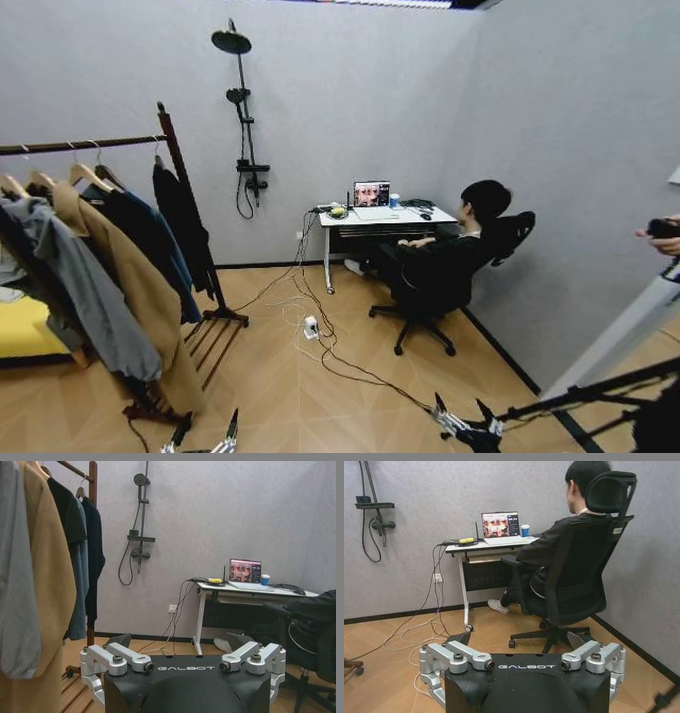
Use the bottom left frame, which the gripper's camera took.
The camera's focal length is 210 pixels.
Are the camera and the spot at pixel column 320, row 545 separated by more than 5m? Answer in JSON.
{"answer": false}
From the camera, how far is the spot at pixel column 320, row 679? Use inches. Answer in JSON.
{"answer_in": 73.6}
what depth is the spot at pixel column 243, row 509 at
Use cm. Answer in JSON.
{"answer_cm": 215.0}
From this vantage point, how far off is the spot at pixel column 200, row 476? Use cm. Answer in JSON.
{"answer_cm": 206.6}
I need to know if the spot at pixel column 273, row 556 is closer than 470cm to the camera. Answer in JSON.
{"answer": true}
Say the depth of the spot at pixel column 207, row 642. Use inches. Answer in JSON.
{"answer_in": 94.0}
